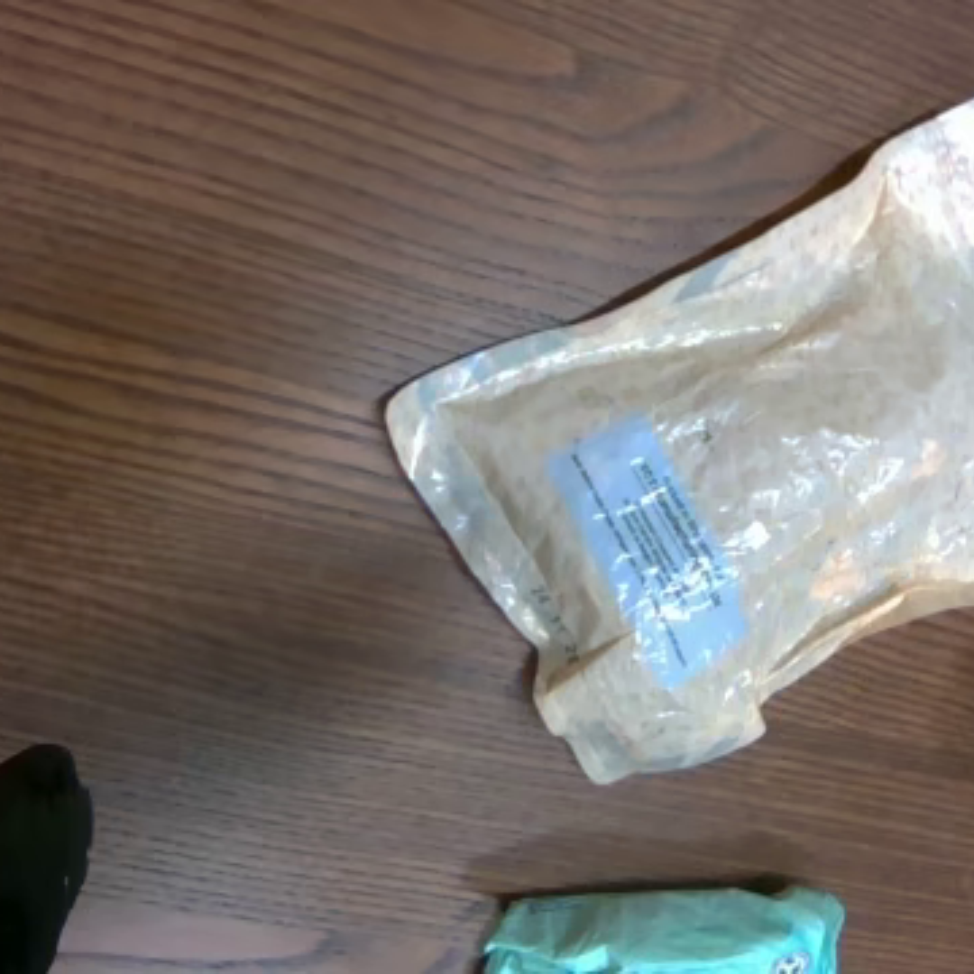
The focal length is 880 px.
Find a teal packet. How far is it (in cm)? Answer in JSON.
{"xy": [688, 932], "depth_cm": 27.4}
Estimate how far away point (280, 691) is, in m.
0.264
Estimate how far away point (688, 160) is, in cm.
28.2
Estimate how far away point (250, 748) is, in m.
0.263
